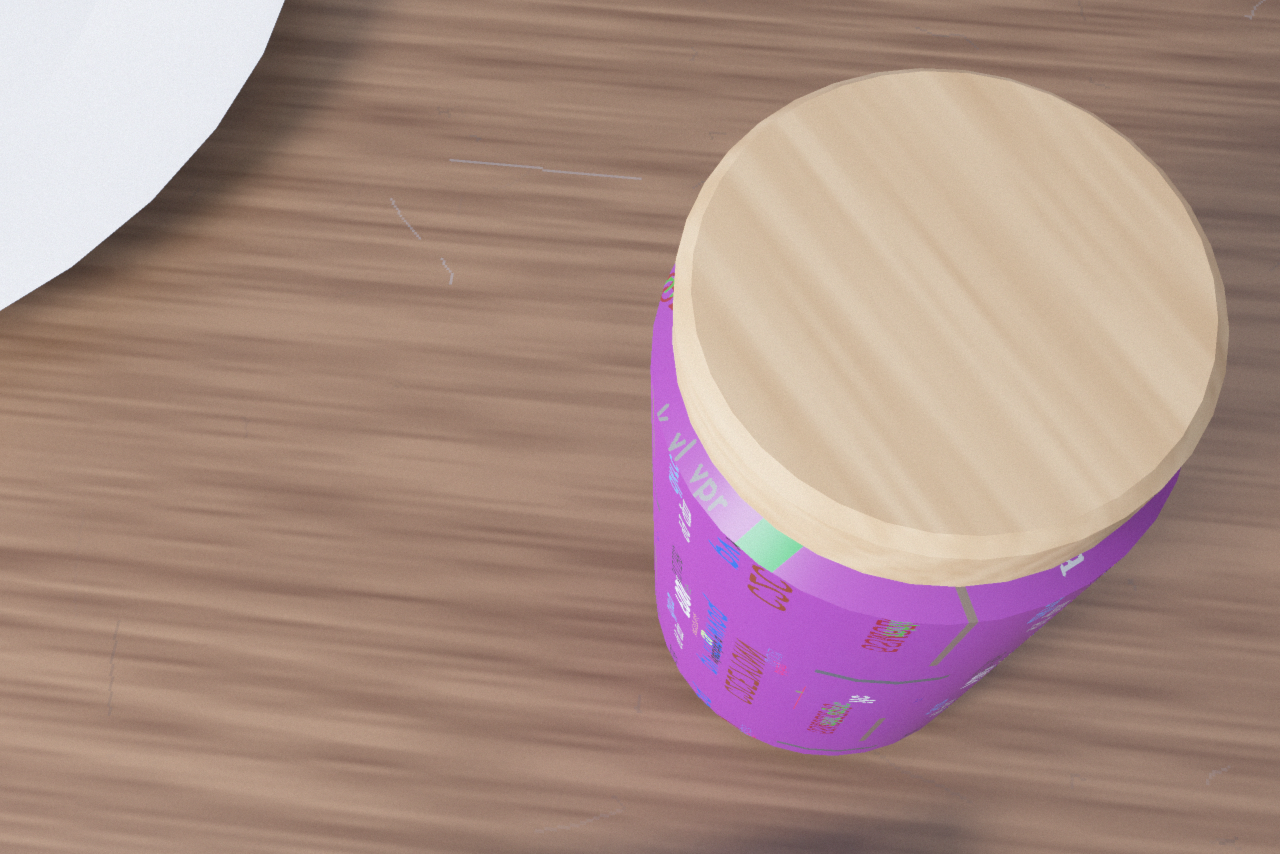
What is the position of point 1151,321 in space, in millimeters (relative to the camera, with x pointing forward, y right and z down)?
(145, 57, -12)

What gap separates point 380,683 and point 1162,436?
17.7 centimetres

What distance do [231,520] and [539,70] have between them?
13.4 cm

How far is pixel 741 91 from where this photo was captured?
0.322 metres

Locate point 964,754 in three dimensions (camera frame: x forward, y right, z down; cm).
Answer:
(26.1, 6.5, 6.6)

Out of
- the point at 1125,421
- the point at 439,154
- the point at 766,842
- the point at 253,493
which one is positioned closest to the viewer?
the point at 1125,421

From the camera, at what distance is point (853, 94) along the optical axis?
157mm

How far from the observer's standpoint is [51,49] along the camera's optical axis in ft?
1.067

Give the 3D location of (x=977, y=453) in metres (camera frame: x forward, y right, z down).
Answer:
(0.140, 0.036, 0.003)

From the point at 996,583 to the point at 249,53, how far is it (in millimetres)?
231

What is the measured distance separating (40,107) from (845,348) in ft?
0.826

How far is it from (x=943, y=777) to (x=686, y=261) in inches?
5.97

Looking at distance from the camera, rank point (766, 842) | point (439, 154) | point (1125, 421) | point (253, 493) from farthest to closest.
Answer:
1. point (439, 154)
2. point (253, 493)
3. point (766, 842)
4. point (1125, 421)

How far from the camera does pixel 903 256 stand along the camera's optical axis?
149 millimetres

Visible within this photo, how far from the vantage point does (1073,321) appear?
145 millimetres

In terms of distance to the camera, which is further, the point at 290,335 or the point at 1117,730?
the point at 290,335

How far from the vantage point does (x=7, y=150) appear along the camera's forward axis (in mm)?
311

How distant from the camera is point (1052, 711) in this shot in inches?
10.37

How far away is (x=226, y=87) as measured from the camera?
0.303m

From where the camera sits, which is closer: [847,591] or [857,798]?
[847,591]

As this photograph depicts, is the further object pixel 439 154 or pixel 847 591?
pixel 439 154

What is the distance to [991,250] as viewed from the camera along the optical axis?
149 millimetres
